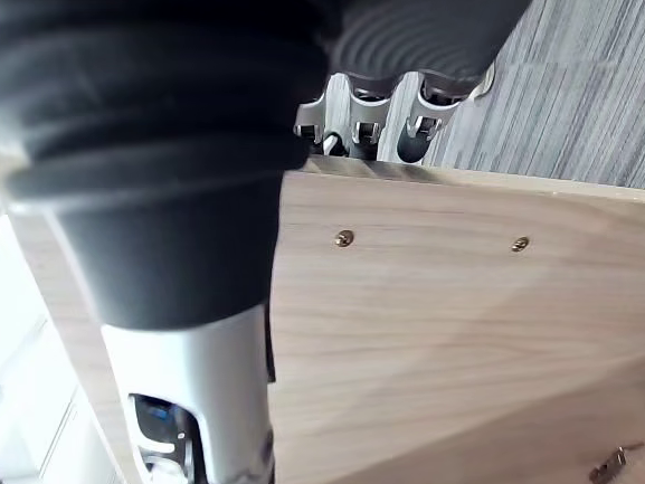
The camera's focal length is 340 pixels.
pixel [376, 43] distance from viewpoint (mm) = 82
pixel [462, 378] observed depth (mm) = 262
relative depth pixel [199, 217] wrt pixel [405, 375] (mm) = -186
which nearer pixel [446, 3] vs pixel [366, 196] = pixel [446, 3]
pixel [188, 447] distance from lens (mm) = 71
